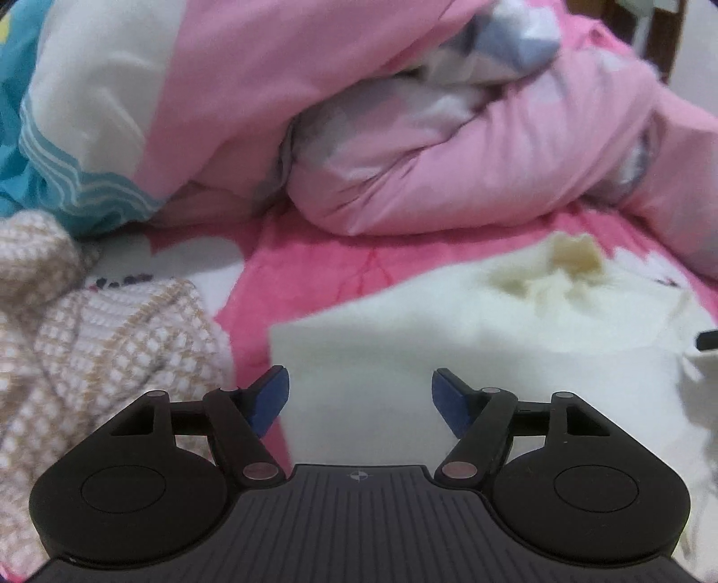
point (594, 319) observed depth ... 25 centimetres.
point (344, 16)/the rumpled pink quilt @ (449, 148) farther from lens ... The rumpled pink quilt @ (449, 148).
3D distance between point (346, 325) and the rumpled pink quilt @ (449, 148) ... 19 centimetres.
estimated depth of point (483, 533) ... 5 centimetres.
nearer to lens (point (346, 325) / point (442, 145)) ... Point (346, 325).
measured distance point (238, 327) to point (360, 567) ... 21 centimetres.
